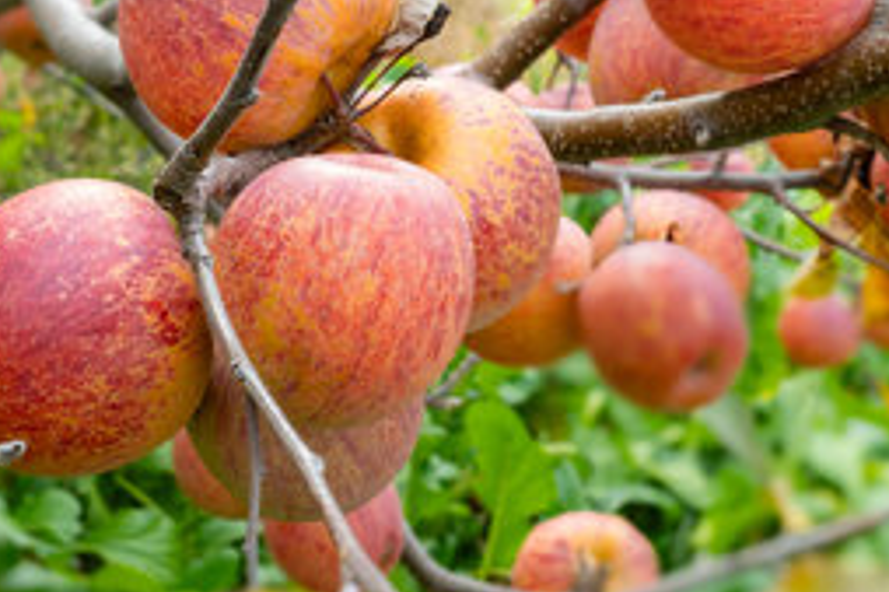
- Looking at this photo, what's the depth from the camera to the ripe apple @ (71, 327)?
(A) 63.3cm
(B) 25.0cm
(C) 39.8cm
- C
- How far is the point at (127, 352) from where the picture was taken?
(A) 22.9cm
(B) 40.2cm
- B
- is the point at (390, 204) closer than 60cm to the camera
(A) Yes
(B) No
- A
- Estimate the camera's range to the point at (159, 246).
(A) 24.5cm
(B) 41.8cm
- B
